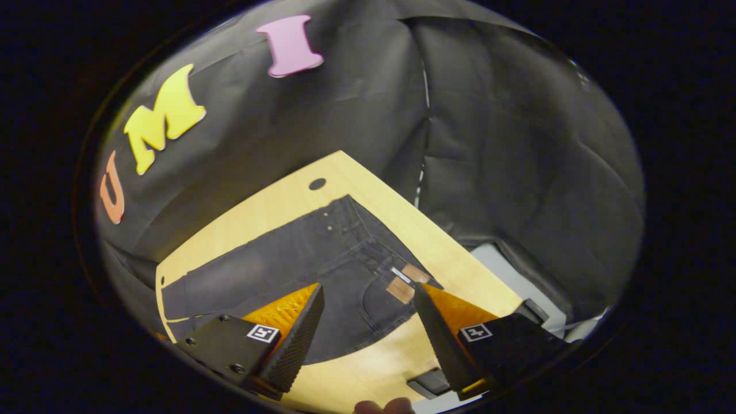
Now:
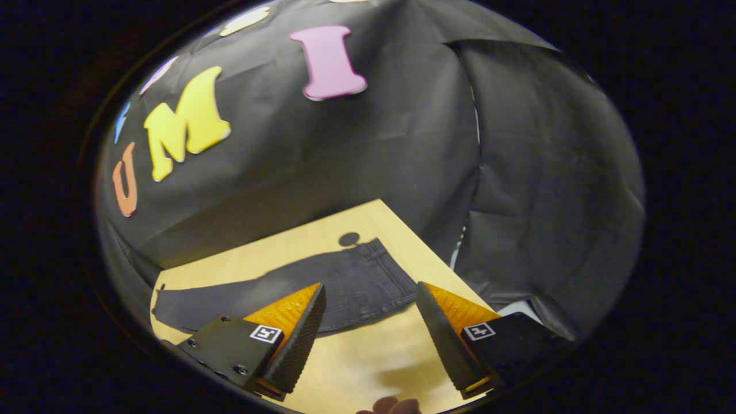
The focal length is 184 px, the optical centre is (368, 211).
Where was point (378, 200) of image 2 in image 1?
[340, 151]
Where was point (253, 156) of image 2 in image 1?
[231, 129]
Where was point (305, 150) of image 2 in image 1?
[274, 117]
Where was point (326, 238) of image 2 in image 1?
[300, 185]
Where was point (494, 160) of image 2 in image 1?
[442, 113]
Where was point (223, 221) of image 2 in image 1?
[210, 191]
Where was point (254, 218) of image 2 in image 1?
[236, 182]
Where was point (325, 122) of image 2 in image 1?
[288, 93]
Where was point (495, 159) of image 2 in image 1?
[443, 112]
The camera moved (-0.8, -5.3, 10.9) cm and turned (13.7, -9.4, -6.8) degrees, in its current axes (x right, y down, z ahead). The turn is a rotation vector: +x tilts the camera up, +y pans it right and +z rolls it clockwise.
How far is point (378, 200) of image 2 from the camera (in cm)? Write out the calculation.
Match in image 1: (340, 151)
Lens distortion: too large to triangulate
Depth by eye ≈ 55.5 cm
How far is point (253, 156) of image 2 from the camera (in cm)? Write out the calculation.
Match in image 1: (231, 129)
Lens distortion: too large to triangulate
Depth by eye ≈ 39.8 cm
